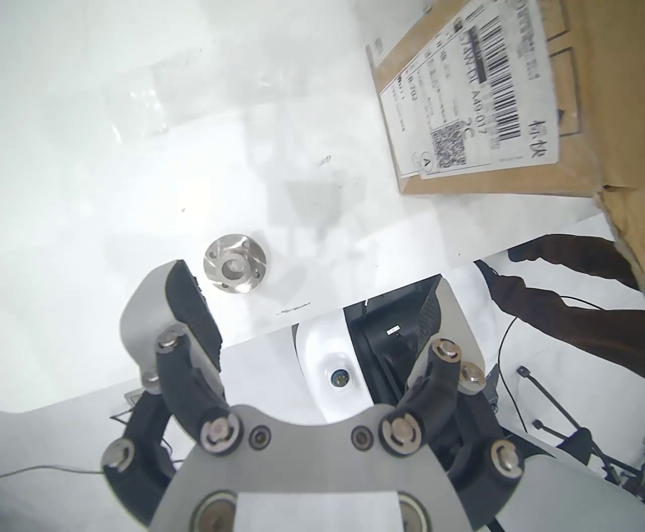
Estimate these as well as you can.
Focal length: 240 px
Hey, how wide's the small round metal flange, in centimeters? Digits only.

5.7

What is the distance between the camera and the small round metal flange, in centimeters? Digits only.

21.8

